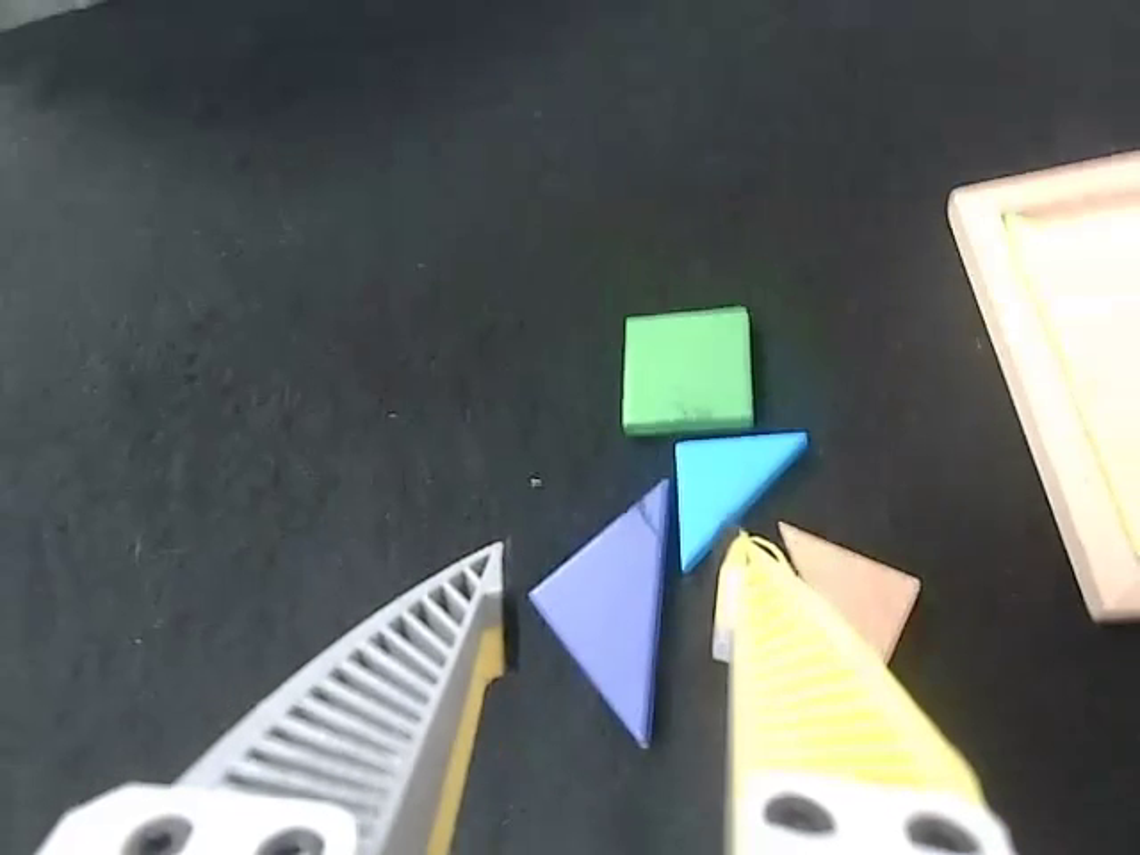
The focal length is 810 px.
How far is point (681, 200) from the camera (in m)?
0.258
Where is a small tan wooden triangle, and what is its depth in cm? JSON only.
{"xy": [868, 592], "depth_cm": 19.0}
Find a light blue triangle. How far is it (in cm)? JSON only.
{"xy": [722, 472], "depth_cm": 20.7}
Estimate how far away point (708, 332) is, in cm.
22.5
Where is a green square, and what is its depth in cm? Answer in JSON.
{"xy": [686, 383], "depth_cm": 22.0}
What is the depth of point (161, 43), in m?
0.370
